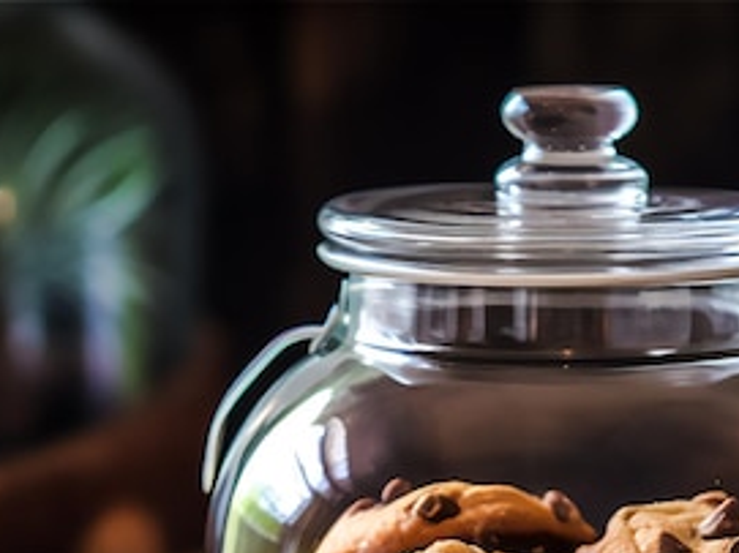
Prompt: What's the camera depth reading for the glass lid knob? Answer in millimetres. A rough figure will do. Write numbers in words.
Response: eight hundred twenty-one millimetres

Prompt: If I drew a straight line from the jar lid at pixel <568, 211> to the glass lid knob at pixel <571, 148>, how long would it be? Answer in millimetres. A rough figure will do. Write numbers in words.
Response: twenty-five millimetres

Prompt: How far off is the jar lid from whoever took this picture? Answer in millimetres. A rough figure will do. Write numbers in words.
Response: eight hundred three millimetres

Prompt: Quick one: depth of pixel <704, 320>? Answer in millimetres. A rough figure will do. Write numbers in words.
Response: eight hundred sixteen millimetres

Prompt: Find the depth of pixel <715, 437>. Answer in millimetres. A rough figure will do. Write numbers in words.
Response: eight hundred seven millimetres

